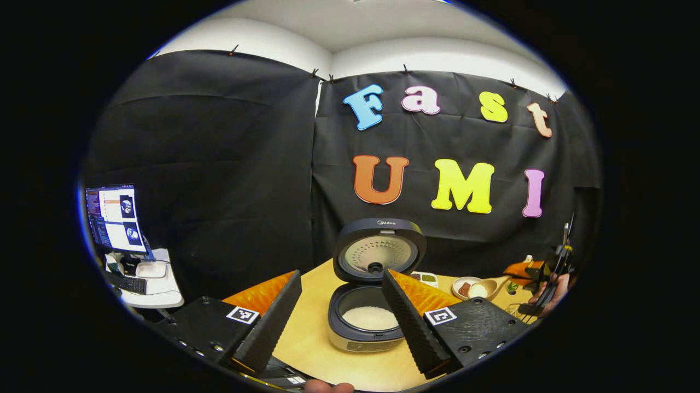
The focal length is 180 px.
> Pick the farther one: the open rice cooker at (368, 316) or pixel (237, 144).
Pixel (237, 144), I'd say.
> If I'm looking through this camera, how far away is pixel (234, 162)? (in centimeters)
It's about 69.5 centimeters away.
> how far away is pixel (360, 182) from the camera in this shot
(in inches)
The camera is 38.4 inches from pixel (360, 182).
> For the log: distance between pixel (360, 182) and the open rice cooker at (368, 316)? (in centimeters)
Estimated: 76.4 centimeters.
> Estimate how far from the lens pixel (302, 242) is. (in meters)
I'd estimate 1.077 meters.
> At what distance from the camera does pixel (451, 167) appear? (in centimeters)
That's 75.5 centimeters.
